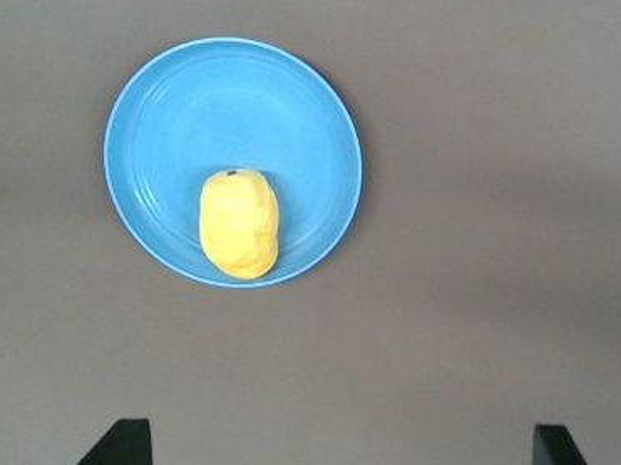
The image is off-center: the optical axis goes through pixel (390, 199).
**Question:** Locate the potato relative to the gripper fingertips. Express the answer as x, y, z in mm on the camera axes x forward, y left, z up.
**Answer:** (319, 103, 39)

